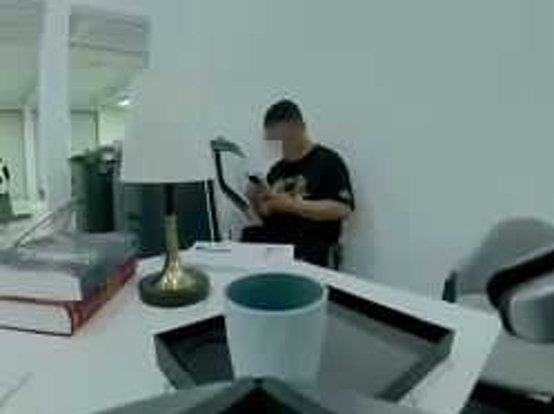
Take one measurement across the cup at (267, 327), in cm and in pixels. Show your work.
Real span ≈ 6.9 cm
Edges: (225, 327), (323, 327)
Span in pixels = 323 - 225 = 98 px
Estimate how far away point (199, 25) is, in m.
2.241
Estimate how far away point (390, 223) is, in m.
1.416
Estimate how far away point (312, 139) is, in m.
1.666
